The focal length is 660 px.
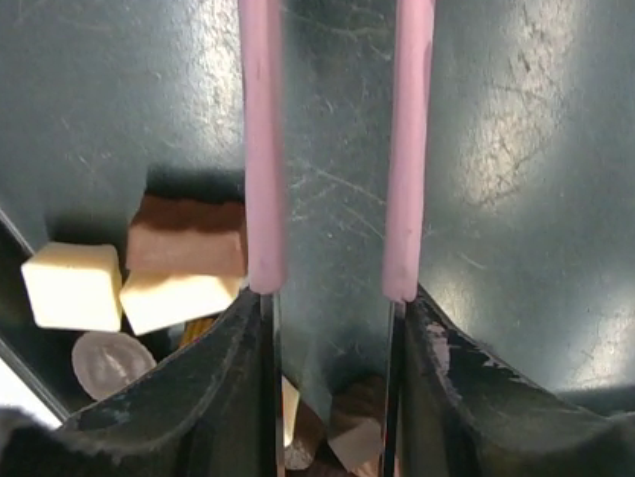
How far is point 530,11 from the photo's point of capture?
0.542 ft

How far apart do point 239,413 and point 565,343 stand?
19.2 cm

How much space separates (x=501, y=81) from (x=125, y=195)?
4.66 inches

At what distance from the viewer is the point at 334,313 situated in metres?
0.24

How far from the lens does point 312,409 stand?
27.2cm

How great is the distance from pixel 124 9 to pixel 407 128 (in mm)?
104

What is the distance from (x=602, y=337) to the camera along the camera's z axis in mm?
241

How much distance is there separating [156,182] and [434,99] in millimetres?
88

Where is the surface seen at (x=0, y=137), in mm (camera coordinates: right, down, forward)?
(-93, -30, 195)

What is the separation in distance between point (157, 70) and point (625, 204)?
147 millimetres

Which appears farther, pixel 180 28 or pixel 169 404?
pixel 180 28

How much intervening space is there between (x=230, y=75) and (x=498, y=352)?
14.5 centimetres

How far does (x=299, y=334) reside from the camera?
245 millimetres

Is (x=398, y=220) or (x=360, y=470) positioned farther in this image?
(x=360, y=470)

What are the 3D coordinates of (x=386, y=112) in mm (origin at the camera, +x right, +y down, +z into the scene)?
(20, -36, 186)

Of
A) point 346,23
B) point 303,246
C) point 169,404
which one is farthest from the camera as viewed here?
point 303,246

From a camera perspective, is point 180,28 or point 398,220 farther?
point 180,28

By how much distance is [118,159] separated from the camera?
19.9 cm

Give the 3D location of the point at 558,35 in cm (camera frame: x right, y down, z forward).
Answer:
(6.4, -5.4, 16.9)

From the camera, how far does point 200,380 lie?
0.09 meters

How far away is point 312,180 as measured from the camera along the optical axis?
0.661ft

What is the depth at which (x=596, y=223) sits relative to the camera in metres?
0.21

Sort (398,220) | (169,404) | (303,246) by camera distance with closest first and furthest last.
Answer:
(169,404) < (398,220) < (303,246)
